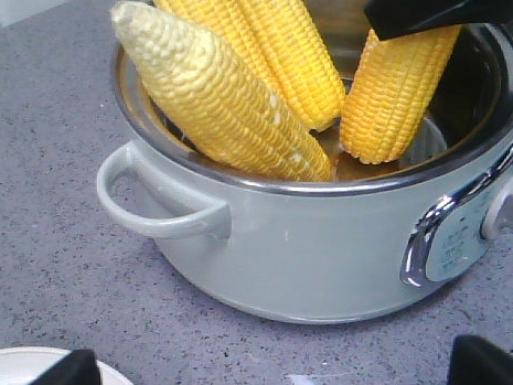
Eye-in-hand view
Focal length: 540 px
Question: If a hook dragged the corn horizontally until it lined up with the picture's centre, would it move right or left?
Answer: left

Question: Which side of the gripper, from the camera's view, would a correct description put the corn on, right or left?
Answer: right

